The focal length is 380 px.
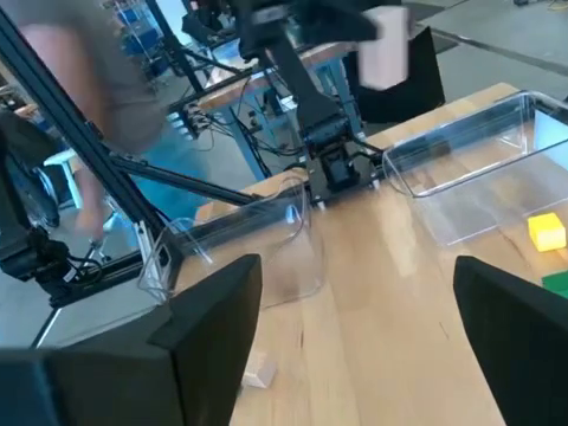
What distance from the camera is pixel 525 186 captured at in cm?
48.3

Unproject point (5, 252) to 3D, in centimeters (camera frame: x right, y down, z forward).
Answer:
(-47.6, 6.8, 69.7)

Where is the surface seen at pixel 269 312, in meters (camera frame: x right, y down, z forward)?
(-0.019, 0.139, 0.536)

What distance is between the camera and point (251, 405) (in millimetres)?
431

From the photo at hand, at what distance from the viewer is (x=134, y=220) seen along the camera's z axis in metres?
0.703

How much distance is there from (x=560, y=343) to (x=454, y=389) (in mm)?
340

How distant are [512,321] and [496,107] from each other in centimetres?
64.5

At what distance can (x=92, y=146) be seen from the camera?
0.632m

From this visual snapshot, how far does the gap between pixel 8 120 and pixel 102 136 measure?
2353 mm

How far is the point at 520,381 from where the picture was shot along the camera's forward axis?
0.073 m

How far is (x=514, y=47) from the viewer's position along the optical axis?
2.841 metres

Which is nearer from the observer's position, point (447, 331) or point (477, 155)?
point (447, 331)

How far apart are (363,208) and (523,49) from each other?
9.901 ft

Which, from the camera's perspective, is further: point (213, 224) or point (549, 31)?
point (549, 31)

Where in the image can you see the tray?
(498, 154)

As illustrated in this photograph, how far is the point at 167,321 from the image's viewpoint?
70mm

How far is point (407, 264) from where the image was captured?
49.6 centimetres

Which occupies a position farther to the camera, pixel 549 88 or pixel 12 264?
pixel 549 88
